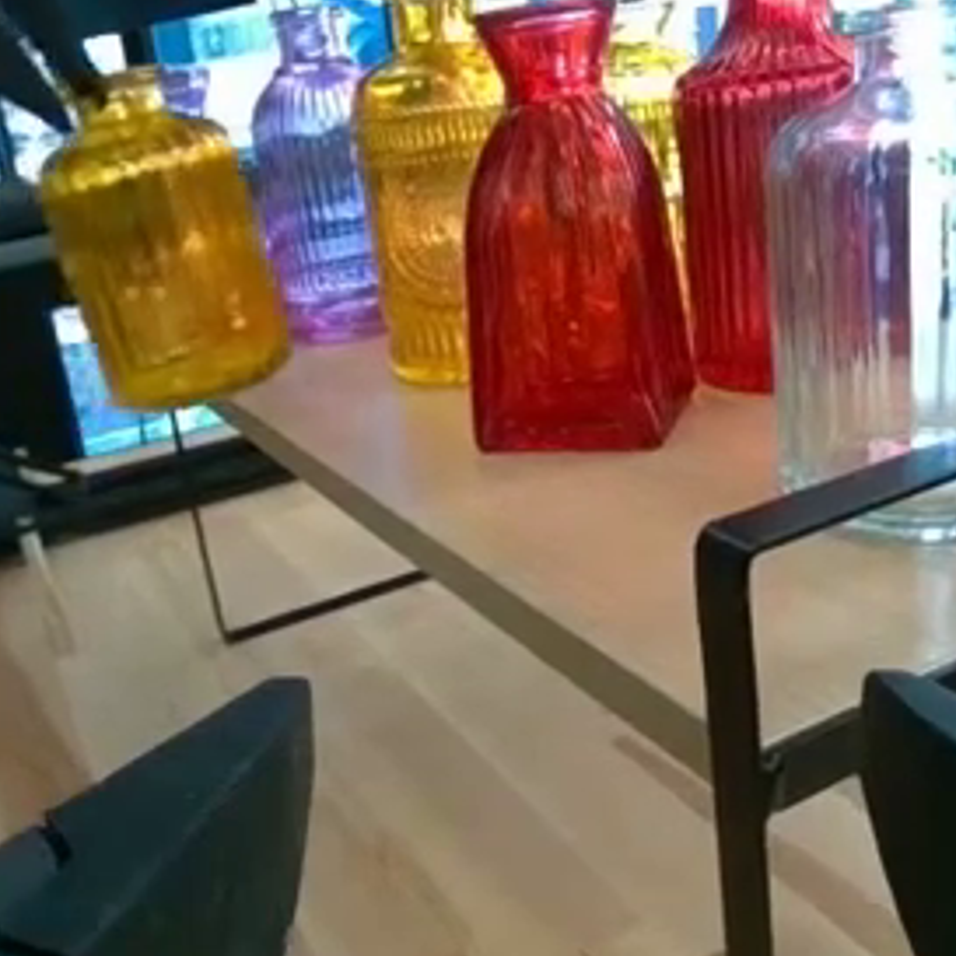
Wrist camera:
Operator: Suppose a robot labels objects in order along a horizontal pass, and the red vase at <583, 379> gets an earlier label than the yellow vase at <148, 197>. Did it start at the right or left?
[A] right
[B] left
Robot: [A]
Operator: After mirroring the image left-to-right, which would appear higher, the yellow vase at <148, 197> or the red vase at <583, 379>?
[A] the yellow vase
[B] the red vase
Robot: [A]
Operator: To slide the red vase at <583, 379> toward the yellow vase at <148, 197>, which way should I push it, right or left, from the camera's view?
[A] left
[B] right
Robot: [A]
